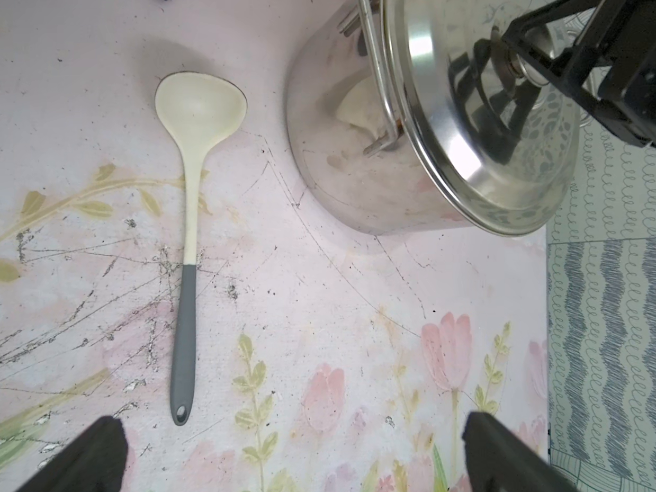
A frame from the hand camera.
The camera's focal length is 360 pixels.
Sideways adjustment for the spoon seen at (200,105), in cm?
left: 8.5
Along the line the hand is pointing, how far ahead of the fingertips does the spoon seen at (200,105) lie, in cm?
27.3
